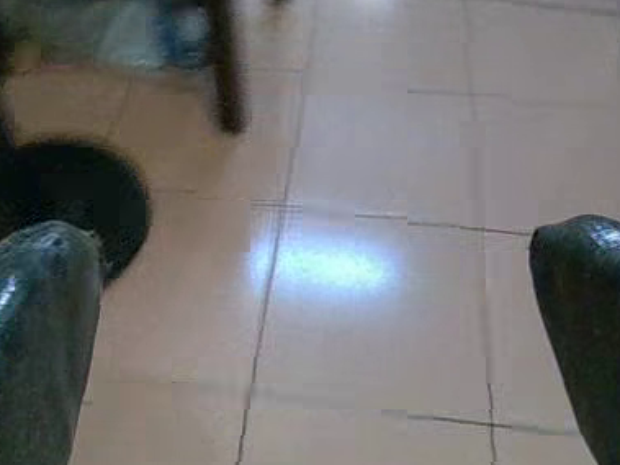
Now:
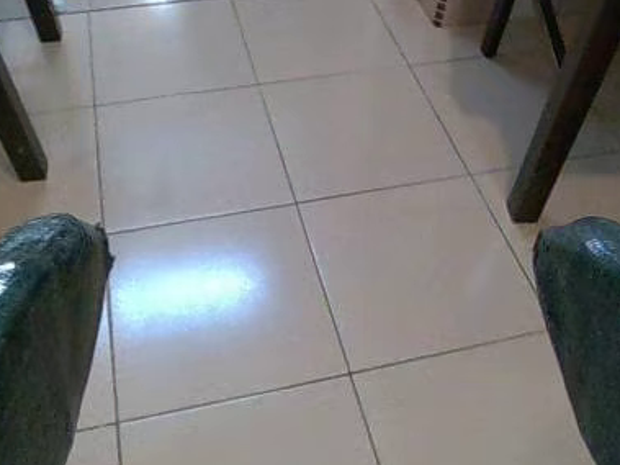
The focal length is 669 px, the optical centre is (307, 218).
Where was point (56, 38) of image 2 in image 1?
out of view
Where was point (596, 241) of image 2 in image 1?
on the gripper
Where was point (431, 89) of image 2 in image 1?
out of view
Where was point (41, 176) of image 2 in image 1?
[242, 129]
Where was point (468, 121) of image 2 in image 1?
out of view
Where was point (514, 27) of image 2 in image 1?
out of view
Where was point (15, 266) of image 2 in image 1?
on the gripper
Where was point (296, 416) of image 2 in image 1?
[424, 449]
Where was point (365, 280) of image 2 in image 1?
[532, 331]
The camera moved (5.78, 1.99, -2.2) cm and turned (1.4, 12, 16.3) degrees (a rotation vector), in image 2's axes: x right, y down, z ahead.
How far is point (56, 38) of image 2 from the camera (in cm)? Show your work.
In image 1: out of view, so can't triangulate
Estimated depth: about 119.7 cm
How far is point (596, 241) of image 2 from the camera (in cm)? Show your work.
In image 1: it moves with the camera, so can't triangulate
Estimated depth: about 8.4 cm
